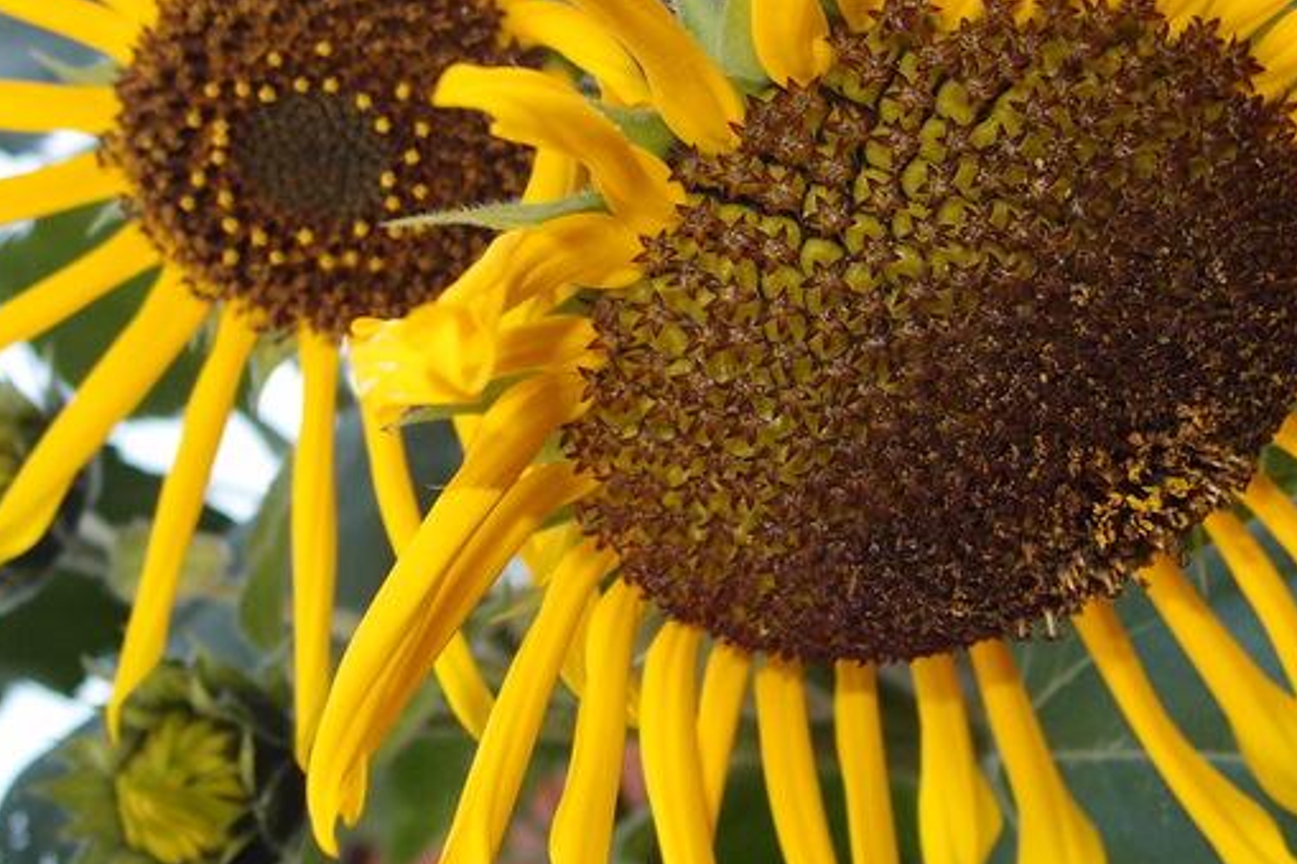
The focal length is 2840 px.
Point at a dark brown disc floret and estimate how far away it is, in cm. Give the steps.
Position in the image: (956, 330)
Opposite edges: (620, 559), (1285, 108)
Apparent size = sqrt((1285 - 620)**2 + (559 - 108)**2) = 804 px
Physical size ~ 7.4 cm
Distance = focal length * physical size / apparent size = 2840 * 7.4 / 804 = 26.1 cm
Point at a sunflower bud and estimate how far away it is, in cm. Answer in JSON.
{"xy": [184, 793], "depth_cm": 34.1}
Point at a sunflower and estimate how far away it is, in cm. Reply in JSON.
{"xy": [212, 36], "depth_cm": 33.6}
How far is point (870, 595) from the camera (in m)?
0.271
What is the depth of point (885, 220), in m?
0.258
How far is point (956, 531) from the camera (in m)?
0.267
